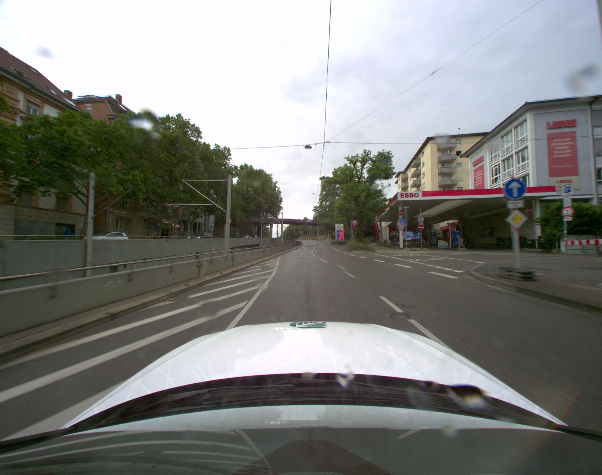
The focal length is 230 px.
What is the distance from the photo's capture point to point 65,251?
453 inches

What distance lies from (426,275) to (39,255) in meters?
17.0

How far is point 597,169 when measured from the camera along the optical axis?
79.5 ft

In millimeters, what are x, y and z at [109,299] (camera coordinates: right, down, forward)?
(-4321, 1386, 4964)

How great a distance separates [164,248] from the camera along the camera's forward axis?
1898cm

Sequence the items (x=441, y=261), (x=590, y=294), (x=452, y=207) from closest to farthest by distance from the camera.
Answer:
1. (x=590, y=294)
2. (x=441, y=261)
3. (x=452, y=207)

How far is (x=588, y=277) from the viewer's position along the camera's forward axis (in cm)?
628

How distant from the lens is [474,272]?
787 cm

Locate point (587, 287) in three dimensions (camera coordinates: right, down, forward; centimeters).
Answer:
(657, 117, 524)

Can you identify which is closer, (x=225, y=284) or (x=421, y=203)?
(x=225, y=284)

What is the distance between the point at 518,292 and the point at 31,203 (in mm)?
40617

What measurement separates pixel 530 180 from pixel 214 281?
34582mm

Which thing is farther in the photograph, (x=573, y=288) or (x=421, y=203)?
(x=421, y=203)

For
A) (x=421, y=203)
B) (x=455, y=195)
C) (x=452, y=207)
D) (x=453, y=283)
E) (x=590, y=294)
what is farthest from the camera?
(x=452, y=207)

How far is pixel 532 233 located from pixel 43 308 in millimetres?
37126

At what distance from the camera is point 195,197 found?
3818 centimetres

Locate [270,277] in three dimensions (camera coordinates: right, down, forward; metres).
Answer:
(-1.45, 1.69, 9.31)

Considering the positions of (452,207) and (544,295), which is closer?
(544,295)

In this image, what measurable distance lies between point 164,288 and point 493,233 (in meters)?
40.2

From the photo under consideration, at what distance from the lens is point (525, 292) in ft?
17.8

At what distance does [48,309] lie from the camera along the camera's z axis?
389 centimetres

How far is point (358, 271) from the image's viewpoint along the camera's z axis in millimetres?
10208

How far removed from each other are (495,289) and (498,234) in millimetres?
33171
